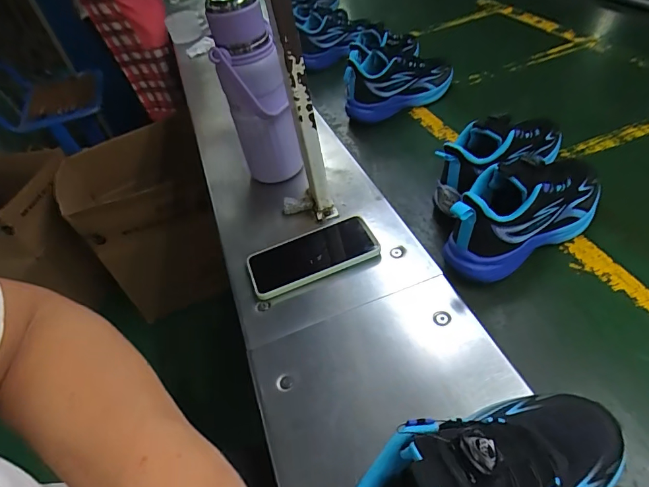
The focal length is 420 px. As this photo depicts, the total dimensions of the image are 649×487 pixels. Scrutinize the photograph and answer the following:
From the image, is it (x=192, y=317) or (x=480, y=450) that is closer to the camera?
(x=480, y=450)

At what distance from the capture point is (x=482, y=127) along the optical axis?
540mm

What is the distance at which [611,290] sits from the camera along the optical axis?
45.8 cm

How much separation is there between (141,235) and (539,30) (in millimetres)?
1111

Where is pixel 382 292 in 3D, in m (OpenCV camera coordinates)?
(0.067, 0.056, 0.481)

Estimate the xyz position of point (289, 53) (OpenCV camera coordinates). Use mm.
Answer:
(-37, -202, 447)

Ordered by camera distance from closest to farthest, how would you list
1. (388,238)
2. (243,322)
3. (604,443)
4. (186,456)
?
(186,456)
(604,443)
(243,322)
(388,238)

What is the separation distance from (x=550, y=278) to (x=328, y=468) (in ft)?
1.074

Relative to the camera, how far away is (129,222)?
42.89 inches

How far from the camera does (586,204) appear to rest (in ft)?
1.650

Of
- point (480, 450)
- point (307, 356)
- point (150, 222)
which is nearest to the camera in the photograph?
point (480, 450)

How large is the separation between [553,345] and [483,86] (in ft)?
1.876

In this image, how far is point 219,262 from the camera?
1268 millimetres

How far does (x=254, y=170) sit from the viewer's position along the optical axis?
29.93 inches

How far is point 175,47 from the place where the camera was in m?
1.194

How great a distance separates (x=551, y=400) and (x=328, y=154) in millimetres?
495

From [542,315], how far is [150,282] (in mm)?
1136

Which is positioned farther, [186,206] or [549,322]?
[186,206]

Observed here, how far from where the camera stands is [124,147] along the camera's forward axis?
1.288 meters

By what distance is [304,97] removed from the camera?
1.576ft

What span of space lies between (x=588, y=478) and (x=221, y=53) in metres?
0.560

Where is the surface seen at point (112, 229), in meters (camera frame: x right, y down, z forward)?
(-0.565, -0.036, 1.118)

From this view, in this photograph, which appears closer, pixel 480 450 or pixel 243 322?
pixel 480 450
